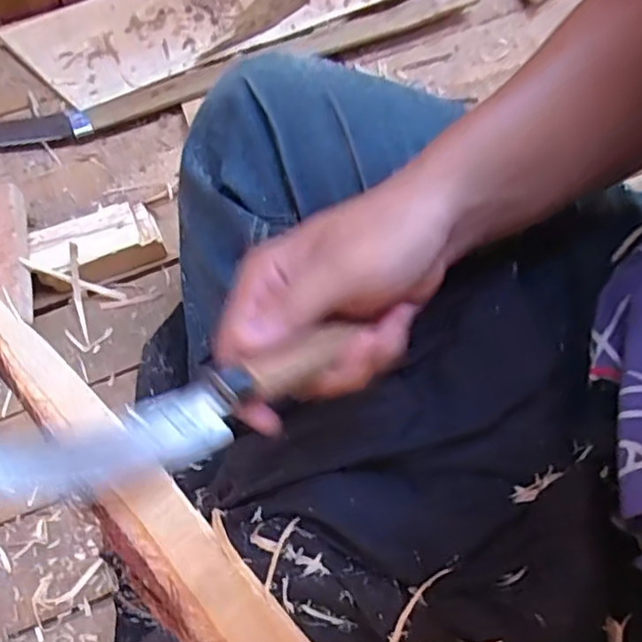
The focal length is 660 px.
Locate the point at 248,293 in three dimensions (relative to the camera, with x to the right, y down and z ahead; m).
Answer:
(-0.033, -0.010, 0.290)

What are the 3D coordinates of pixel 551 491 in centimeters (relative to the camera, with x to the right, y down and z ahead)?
(10.6, 8.4, 32.9)

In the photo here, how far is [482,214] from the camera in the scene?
33.8 centimetres

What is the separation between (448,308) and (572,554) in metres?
0.14

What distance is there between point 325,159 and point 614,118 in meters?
0.15

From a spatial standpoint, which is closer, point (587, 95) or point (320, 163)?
point (587, 95)

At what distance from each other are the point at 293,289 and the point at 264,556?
0.431 ft

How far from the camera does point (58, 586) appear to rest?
450 mm

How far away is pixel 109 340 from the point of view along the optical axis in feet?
1.86

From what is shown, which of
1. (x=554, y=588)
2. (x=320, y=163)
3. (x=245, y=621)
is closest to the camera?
(x=245, y=621)

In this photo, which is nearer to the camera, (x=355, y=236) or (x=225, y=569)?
(x=225, y=569)

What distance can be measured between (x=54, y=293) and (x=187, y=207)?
200 millimetres

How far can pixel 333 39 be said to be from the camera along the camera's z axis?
753 millimetres

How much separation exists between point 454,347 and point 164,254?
32.6cm

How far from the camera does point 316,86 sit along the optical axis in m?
0.45

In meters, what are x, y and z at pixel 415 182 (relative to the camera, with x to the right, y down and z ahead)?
(0.036, -0.055, 0.313)

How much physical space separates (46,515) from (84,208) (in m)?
0.30

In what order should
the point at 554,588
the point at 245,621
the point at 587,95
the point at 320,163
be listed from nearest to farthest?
the point at 245,621, the point at 554,588, the point at 587,95, the point at 320,163

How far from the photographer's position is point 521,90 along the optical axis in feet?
1.20

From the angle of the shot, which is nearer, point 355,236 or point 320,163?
point 355,236

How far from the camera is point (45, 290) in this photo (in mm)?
575

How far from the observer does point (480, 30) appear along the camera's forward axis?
31.54 inches

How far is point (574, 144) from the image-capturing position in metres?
0.37
